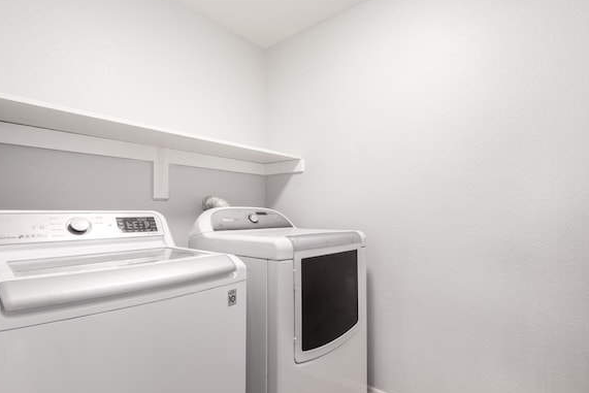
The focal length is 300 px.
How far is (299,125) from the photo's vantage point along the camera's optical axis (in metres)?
2.15

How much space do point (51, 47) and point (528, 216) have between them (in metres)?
2.27

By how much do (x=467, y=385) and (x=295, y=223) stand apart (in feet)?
4.38

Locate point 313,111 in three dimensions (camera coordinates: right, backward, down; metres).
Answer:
(0.13, -2.08, -0.58)

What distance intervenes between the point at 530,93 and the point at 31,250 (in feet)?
6.68

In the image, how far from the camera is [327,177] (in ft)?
6.48

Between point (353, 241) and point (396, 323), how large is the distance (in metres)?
0.56

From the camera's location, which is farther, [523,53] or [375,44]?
[375,44]

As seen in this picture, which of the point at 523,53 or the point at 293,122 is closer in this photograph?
the point at 523,53

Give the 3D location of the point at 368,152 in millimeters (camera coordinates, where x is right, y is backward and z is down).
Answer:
(448, -1791, -265)

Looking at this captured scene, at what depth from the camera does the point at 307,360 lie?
123 centimetres

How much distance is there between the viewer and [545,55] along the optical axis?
1.26m

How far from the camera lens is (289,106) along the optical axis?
2.23m

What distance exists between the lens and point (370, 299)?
1752 millimetres

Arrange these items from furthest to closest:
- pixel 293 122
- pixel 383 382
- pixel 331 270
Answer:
pixel 293 122 → pixel 383 382 → pixel 331 270

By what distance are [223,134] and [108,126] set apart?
0.82 m

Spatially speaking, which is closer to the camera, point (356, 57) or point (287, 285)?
point (287, 285)

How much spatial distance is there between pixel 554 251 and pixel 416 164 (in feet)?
2.32

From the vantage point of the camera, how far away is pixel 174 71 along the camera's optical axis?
6.04ft

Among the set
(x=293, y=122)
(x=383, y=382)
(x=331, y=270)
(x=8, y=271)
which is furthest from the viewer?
(x=293, y=122)

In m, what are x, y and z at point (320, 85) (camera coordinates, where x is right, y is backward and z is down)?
(0.18, -2.04, -0.75)

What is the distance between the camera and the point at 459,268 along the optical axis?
4.76 feet

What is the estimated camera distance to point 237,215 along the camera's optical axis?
1701 mm
